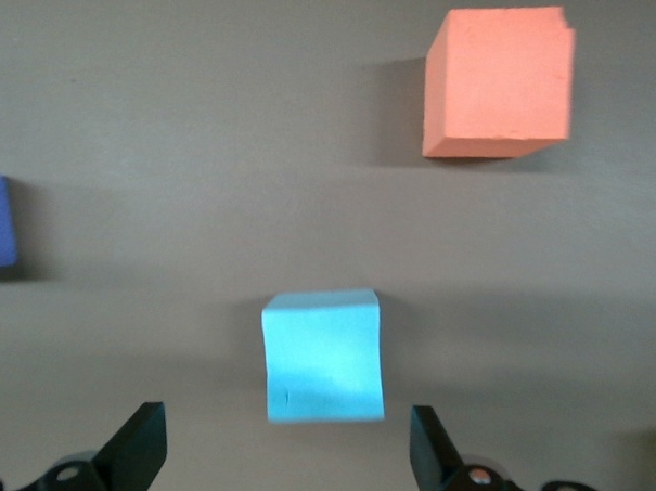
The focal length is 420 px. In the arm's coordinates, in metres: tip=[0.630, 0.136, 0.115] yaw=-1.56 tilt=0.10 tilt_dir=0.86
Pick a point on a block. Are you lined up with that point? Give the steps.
Block: at (498, 65)
Going straight down, the gripper lands at: (305, 369)
Gap right in the picture ≈ 0.098 m
Gap up in the picture ≈ 0.153 m
Picture right, in the arm's axes = (cos(yaw), sin(yaw)) = (cos(-1.56), sin(-1.56)) = (0.011, -1.000)
Picture up, in the arm's axes = (-sin(yaw), cos(yaw)) = (1.000, 0.011)
Move = gap right · picture right + gap up · picture up = 0.098 · (0.011, -1.000) + 0.153 · (1.000, 0.011) = (0.154, -0.096) m
Goal = tip + move = (0.630, 0.136) + (0.154, -0.096) = (0.784, 0.040) m
Length of the move = √(0.154² + (-0.096)²) = 0.181 m
Lined up (within 0.02 m)? 0.181 ≥ 0.02, so no
